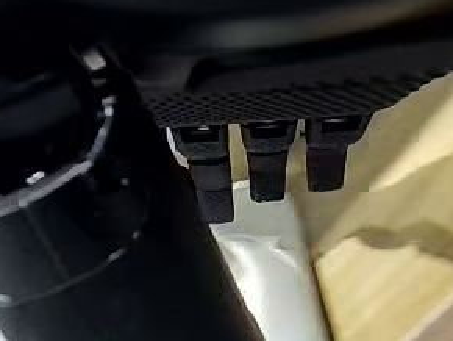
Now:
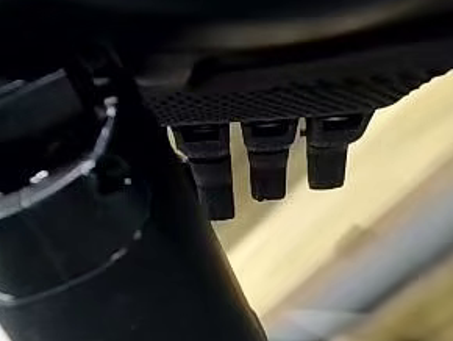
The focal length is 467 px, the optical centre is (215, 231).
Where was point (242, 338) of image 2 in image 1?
on the gripper
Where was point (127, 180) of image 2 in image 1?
on the gripper
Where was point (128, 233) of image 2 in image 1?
on the gripper
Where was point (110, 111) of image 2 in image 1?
on the gripper
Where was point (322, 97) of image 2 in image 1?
on the gripper
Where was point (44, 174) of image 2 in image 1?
on the gripper
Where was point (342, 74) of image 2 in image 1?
on the gripper
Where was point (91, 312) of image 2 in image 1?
on the gripper
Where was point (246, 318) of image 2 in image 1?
on the gripper
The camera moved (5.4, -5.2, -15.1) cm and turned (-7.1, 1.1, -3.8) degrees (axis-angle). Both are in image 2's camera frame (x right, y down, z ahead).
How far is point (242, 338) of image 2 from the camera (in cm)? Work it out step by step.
Same point in image 1: it moves with the camera, so can't triangulate
Estimated depth ≈ 7.4 cm
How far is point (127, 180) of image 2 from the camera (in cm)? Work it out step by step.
Same point in image 1: it moves with the camera, so can't triangulate
Estimated depth ≈ 5.9 cm
